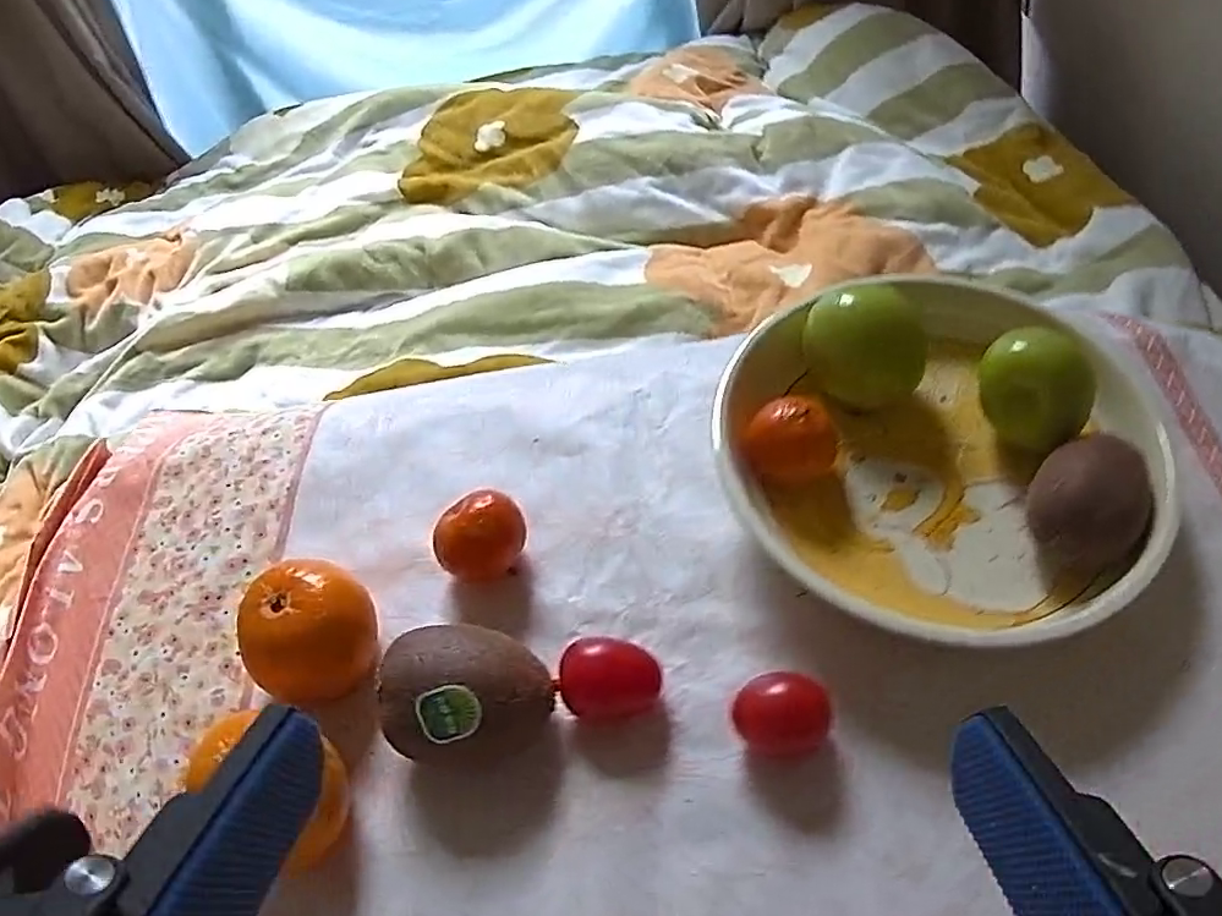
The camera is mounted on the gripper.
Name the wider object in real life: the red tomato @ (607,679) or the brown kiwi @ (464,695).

brown kiwi

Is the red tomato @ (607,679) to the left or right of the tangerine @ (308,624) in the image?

right

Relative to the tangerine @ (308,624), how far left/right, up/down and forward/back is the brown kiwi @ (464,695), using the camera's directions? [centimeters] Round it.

right: 6, down: 2 and back: 2

